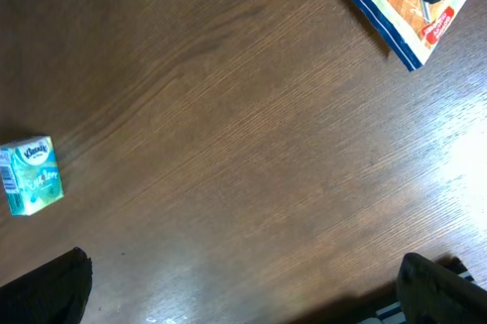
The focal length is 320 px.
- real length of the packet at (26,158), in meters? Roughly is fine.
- Best guess, 0.08m.
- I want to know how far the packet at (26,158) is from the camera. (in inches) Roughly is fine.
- It's 13in away.
